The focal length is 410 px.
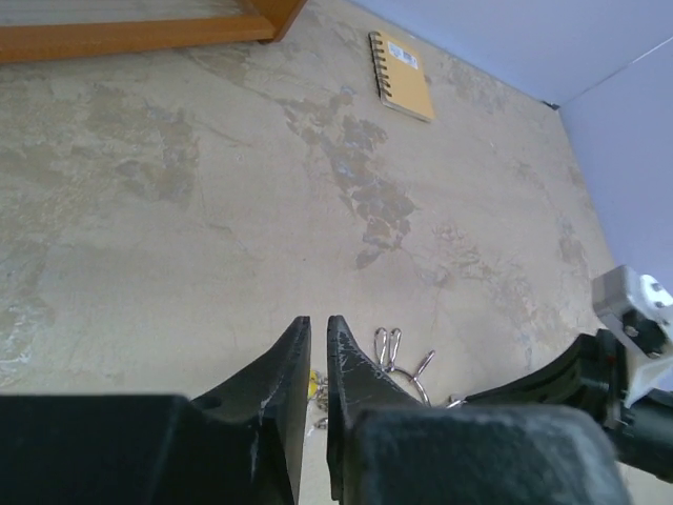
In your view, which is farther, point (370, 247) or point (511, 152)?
point (511, 152)

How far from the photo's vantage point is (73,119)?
0.26m

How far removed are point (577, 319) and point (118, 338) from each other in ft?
1.84

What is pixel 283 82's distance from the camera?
38.0 centimetres

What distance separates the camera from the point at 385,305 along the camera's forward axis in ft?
1.19

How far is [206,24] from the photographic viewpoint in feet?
1.05

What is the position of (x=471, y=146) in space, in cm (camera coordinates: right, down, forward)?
(17.4, -14.7, 54.7)

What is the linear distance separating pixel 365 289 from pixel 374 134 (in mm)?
177

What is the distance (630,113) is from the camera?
29.03 inches

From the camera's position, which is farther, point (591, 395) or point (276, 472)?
point (591, 395)

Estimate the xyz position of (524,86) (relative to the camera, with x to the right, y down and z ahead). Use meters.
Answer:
(0.339, -0.314, 0.753)

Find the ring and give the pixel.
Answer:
(415, 384)

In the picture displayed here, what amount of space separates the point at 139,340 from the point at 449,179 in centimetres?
38.0

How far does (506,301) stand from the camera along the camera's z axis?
18.68 inches

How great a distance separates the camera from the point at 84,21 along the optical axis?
283 mm

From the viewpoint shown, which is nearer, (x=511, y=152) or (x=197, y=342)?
(x=197, y=342)

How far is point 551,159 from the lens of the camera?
69.6 cm

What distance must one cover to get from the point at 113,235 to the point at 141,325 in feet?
0.19
